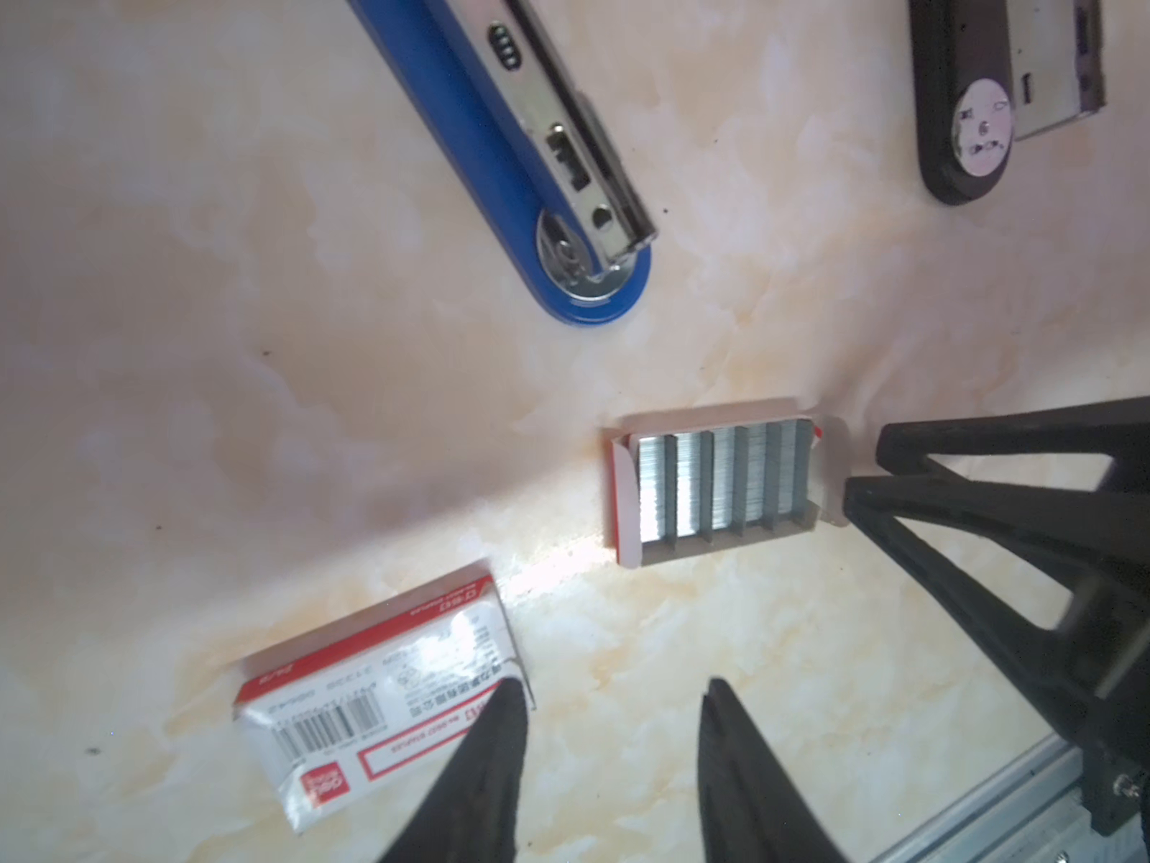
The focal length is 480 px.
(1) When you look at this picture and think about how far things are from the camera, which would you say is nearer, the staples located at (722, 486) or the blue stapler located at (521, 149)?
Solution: Closer: the blue stapler
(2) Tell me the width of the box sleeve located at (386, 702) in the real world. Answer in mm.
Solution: Around 40 mm, I'd say.
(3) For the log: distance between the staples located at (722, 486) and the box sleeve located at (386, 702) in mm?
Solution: Best guess: 117 mm.
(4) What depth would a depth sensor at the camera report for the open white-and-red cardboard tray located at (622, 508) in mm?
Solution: Its depth is about 153 mm.
